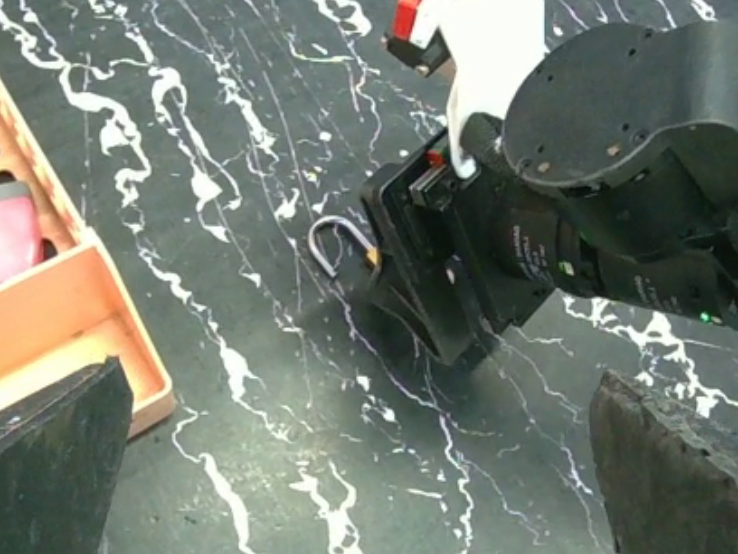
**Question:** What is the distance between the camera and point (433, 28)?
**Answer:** Along the camera's viewing axis, point (433, 28) is 11.9 in out.

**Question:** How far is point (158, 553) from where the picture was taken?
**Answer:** By my estimate, point (158, 553) is 14.6 in from the camera.

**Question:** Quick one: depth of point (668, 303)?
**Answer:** Relative to the camera, point (668, 303) sits at a depth of 11.1 in.

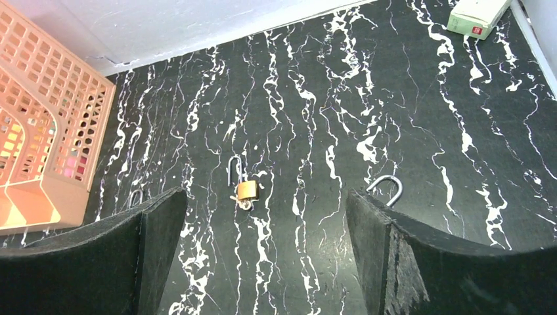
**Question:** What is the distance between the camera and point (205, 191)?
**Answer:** Along the camera's viewing axis, point (205, 191) is 18.2 in out.

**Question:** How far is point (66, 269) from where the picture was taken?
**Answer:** By my estimate, point (66, 269) is 2.5 in from the camera.

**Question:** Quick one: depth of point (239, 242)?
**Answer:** Relative to the camera, point (239, 242) sits at a depth of 16.2 in.

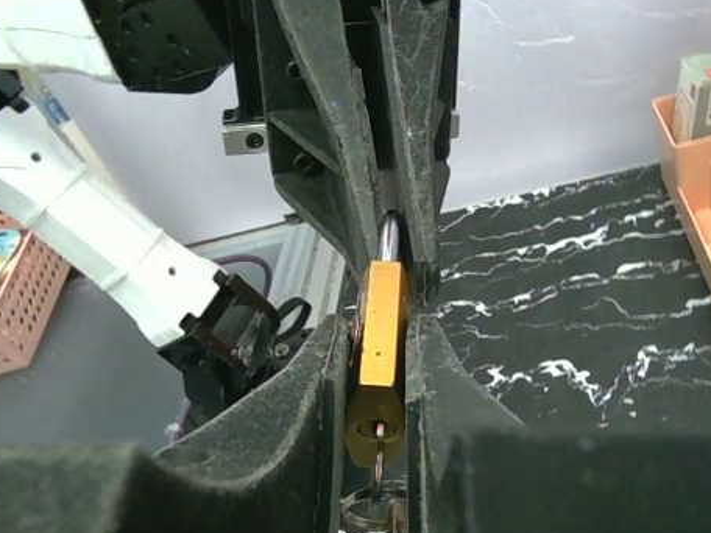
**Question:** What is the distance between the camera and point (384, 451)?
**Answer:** Along the camera's viewing axis, point (384, 451) is 5.2 in out.

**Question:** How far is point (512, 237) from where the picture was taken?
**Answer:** By my estimate, point (512, 237) is 26.9 in from the camera.

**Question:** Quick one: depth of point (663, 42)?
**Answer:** Relative to the camera, point (663, 42) sits at a depth of 25.3 in.

